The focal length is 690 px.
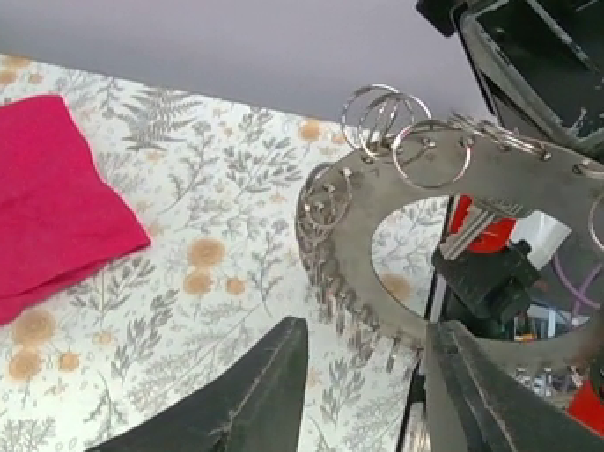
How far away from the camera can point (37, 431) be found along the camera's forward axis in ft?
2.035

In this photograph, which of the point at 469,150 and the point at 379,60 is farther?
the point at 379,60

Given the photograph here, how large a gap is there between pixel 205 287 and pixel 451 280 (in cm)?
26.5

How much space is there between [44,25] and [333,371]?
2.119ft

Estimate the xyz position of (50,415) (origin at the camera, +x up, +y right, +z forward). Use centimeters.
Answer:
(-17.0, -22.3, 63.0)

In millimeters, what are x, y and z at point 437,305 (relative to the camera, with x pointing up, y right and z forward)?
(-82, 141, 701)

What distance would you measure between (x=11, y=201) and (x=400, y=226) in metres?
0.424

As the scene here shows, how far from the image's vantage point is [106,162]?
0.837 m

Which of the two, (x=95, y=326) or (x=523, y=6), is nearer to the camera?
(x=523, y=6)

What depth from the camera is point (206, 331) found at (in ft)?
2.247

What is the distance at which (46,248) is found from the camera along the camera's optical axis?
2.392 ft

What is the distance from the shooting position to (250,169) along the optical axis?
2.729 ft

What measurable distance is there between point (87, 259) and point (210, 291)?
12.8 centimetres

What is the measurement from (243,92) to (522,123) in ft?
2.543

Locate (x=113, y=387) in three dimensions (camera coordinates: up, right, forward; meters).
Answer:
(-0.150, -0.172, 0.647)

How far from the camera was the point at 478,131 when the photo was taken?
0.188 meters

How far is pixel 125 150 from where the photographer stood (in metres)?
0.851

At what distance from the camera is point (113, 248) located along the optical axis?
0.737m

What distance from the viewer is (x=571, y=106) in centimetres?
20.0

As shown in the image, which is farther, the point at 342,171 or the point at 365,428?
the point at 365,428

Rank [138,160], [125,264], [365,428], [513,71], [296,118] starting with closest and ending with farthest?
[513,71]
[365,428]
[125,264]
[138,160]
[296,118]

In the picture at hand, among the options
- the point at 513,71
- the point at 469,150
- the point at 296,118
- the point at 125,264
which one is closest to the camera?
the point at 469,150

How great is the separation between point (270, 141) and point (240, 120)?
5.4cm
